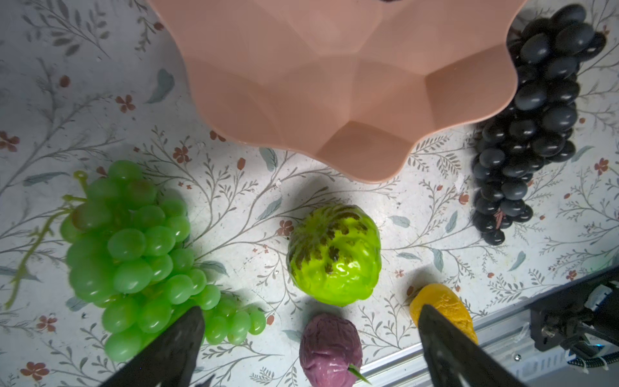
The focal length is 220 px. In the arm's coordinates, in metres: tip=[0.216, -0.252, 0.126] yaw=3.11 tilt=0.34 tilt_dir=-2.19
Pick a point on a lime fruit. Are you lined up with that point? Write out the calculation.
Lime fruit: pixel (335, 255)
Going straight down, the gripper lands at: (292, 251)
Gap right in the picture ≈ 0.026 m
Gap up in the picture ≈ 0.004 m
Picture right, in the arm's axes = (cos(yaw), sin(yaw)) = (cos(3.11), sin(3.11)) = (-1.000, 0.032)
Picture up, in the arm's axes = (-sin(yaw), cos(yaw)) = (-0.032, -1.000)
Move = gap right × picture right + gap up × picture up = 0.026 × (-1.000, 0.032) + 0.004 × (-0.032, -1.000) = (-0.026, -0.003) m
Target = tip + move = (0.216, -0.252) + (-0.026, -0.003) = (0.190, -0.255) m
Length of the move = √((-0.026)² + (-0.003)²) = 0.026 m
Lined up (within 0.02 m)? 0.026 ≥ 0.02, so no
